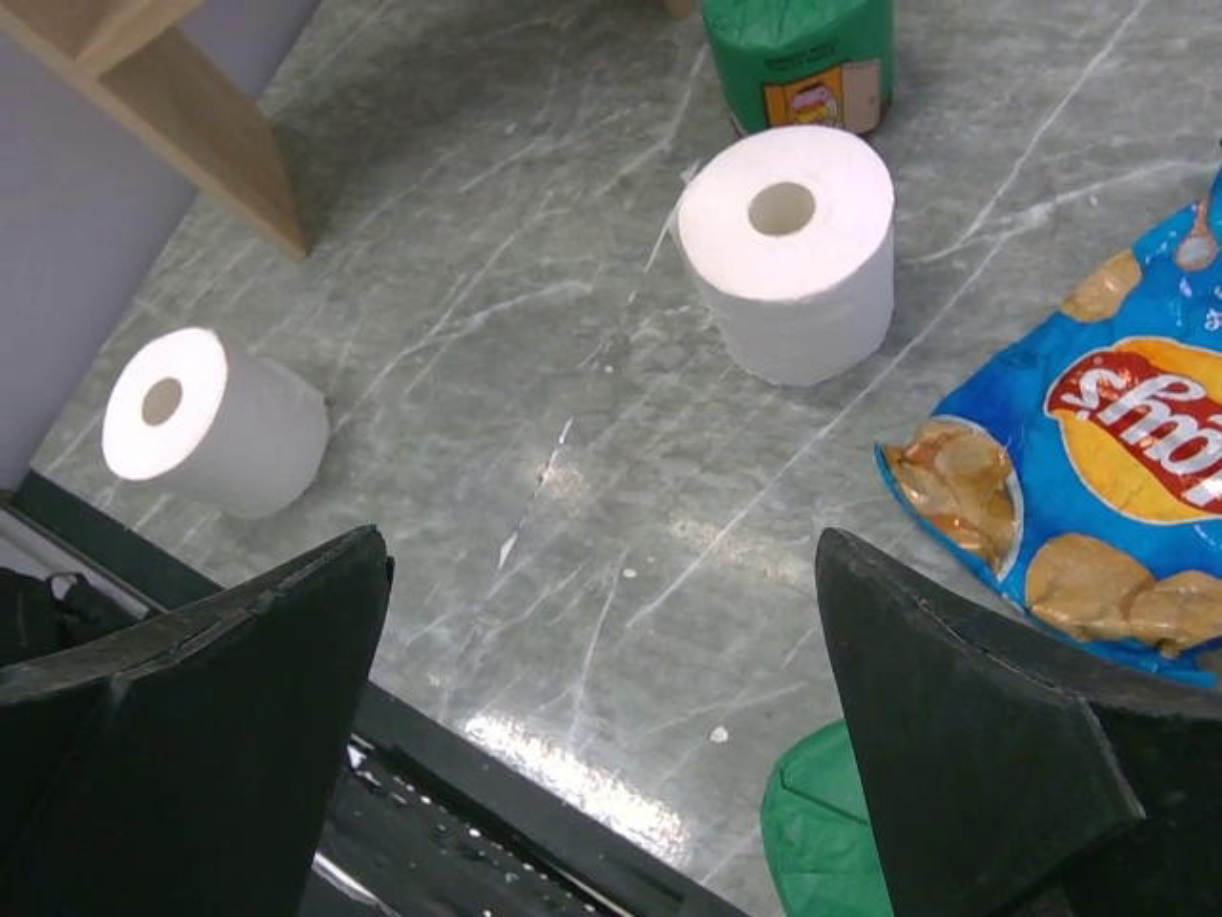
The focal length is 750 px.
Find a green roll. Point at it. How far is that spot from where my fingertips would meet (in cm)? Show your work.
Where the fingertips would meet: at (599, 548), depth ≈ 14.9 cm
Green roll: at (799, 62), depth ≈ 43.6 cm
Ahead = object depth - fingertip depth = 43.6 - 14.9 = 28.7 cm
Right of the fingertips ≈ 10.7 cm
Down from the fingertips ≈ -24.9 cm
Total distance = √(ahead² + right² + down²) = √(28.7² + 10.7² + (-24.9)²) = 39.5 cm
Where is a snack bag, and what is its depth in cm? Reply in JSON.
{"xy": [1066, 469], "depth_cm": 37.3}
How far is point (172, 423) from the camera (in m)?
0.492
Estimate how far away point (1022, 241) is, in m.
0.452
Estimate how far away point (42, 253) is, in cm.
67.5
